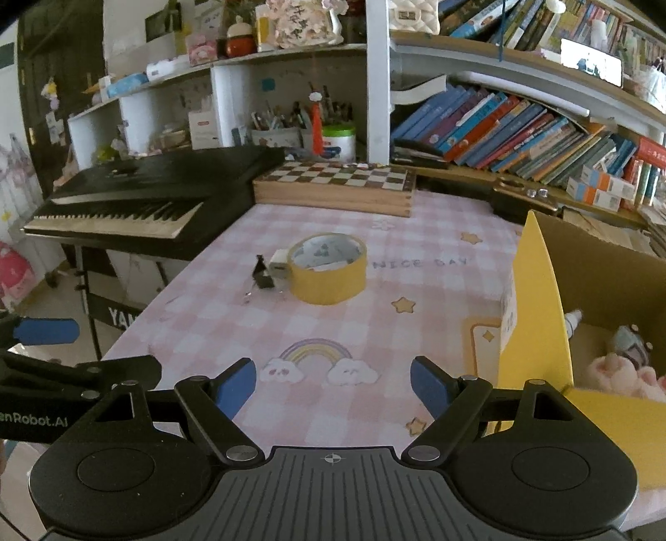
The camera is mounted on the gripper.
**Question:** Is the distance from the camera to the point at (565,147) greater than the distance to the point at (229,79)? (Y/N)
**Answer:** N.

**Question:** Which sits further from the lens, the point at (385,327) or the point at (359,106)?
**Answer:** Looks like the point at (359,106).

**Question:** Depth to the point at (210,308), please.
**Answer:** It's roughly 339 mm from the lens.

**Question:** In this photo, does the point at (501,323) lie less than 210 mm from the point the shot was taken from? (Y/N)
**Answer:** N.

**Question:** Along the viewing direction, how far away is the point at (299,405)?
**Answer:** It's roughly 243 mm from the lens.

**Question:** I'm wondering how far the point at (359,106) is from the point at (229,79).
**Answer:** Roughly 370 mm.

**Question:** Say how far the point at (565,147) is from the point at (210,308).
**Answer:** That's roughly 782 mm.

